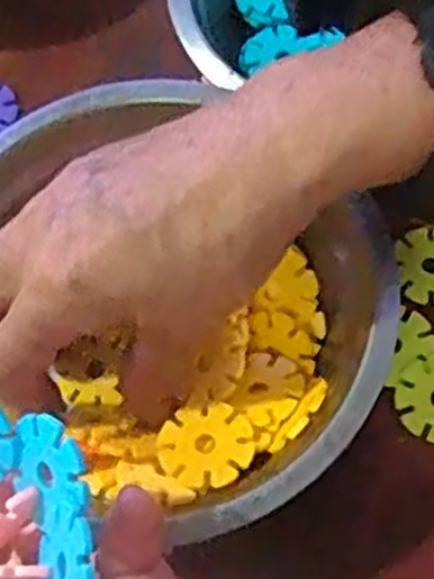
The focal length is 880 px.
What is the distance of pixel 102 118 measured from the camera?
1.096 ft

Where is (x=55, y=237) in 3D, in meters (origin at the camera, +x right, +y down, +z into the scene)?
(-0.048, -0.015, 0.262)

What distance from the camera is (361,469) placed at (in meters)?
0.312

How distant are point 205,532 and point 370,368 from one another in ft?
0.243

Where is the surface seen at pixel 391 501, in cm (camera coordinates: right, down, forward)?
(6.1, 7.5, 30.8)

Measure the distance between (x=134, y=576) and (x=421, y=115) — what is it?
0.152 m

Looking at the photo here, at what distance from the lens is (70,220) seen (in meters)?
0.264

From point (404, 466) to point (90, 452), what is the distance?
11.1 cm

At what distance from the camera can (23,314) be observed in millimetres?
262

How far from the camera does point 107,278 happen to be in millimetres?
255

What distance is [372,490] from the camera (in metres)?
0.309

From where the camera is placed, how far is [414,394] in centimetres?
32.1

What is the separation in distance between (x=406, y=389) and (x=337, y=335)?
0.032m

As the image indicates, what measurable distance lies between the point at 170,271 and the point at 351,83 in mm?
73

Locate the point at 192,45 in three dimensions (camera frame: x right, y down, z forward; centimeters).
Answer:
(-1.0, -9.4, 34.8)

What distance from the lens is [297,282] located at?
317 mm

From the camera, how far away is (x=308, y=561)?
0.981 ft

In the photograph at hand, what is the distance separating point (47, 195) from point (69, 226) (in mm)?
20
